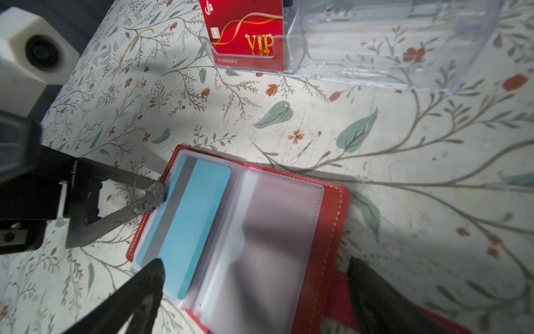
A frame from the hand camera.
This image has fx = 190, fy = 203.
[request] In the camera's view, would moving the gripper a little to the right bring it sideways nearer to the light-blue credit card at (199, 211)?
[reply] no
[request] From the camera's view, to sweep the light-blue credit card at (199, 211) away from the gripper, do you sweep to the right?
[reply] no
